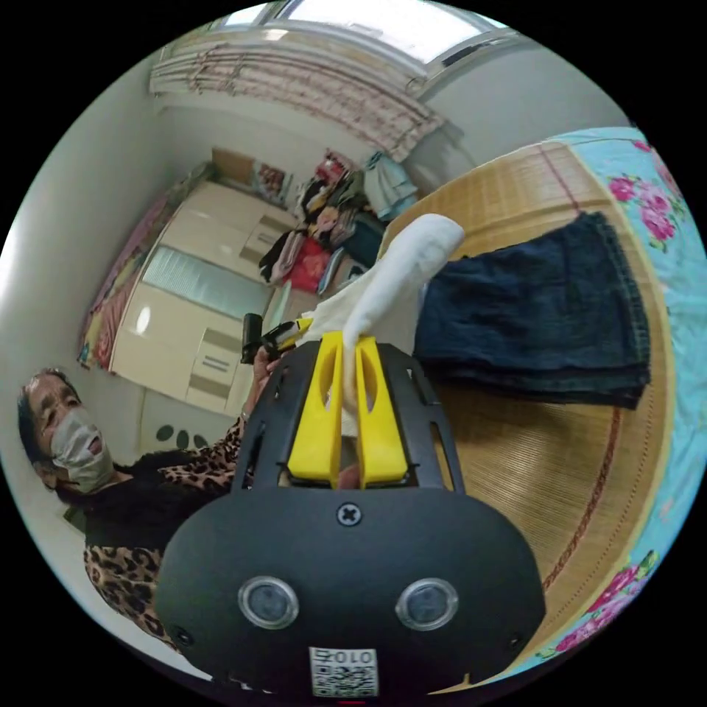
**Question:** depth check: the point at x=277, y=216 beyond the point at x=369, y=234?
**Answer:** yes

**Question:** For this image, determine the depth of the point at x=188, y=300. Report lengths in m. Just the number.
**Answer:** 1.68

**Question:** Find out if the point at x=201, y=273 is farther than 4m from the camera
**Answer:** no

